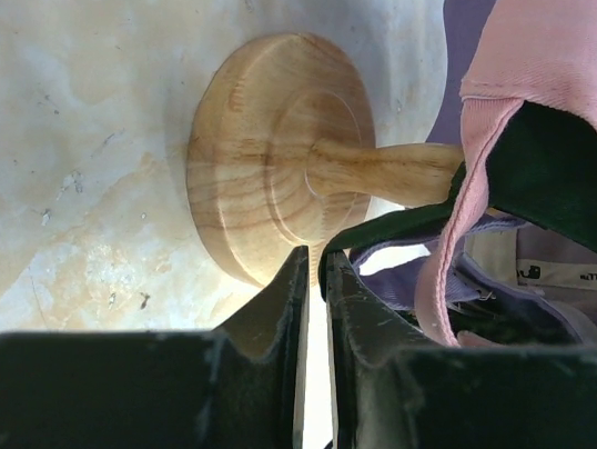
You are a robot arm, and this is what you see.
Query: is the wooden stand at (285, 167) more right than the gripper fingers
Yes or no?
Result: no
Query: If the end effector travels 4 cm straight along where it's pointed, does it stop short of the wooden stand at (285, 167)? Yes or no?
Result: yes
